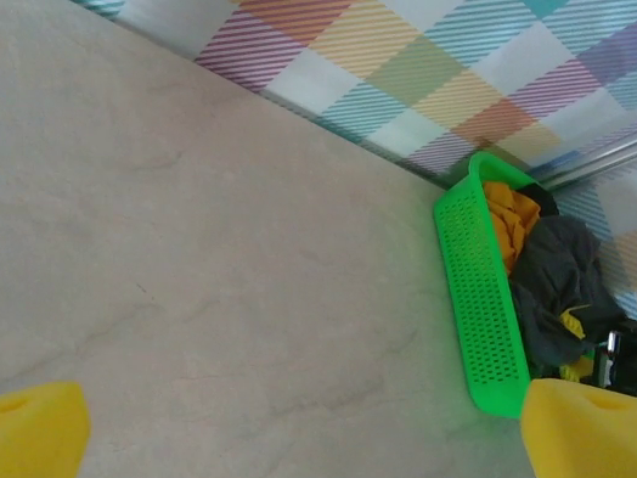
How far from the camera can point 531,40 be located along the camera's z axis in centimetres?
52.7

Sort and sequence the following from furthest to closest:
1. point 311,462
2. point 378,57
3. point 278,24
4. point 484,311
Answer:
point 484,311
point 378,57
point 278,24
point 311,462

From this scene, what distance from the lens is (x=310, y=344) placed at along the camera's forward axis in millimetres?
470

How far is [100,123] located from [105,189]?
6.2cm

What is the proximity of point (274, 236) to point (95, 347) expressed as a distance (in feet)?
0.678

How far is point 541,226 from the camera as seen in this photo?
679mm

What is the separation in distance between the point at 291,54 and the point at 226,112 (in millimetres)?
95

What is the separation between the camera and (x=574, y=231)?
2.256 feet

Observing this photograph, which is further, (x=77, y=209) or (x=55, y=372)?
(x=77, y=209)

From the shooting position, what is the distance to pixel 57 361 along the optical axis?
0.312 m

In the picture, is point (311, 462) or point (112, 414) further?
point (311, 462)

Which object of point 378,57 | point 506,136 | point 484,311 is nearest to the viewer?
point 378,57

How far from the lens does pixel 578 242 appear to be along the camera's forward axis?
0.680 metres

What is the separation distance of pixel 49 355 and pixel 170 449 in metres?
0.109

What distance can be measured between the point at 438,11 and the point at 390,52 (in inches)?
2.59

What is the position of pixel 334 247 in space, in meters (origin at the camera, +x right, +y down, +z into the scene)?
(0.018, 0.009, 0.543)

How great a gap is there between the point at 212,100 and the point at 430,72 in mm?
257

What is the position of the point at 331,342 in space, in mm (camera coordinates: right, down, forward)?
(13, 105, 490)

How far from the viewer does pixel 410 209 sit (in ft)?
2.225

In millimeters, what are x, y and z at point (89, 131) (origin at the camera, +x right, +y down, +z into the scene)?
(-190, -89, 384)

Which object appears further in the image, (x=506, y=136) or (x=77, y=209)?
(x=506, y=136)

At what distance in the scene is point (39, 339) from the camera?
309mm

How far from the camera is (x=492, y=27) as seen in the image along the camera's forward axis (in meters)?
0.505
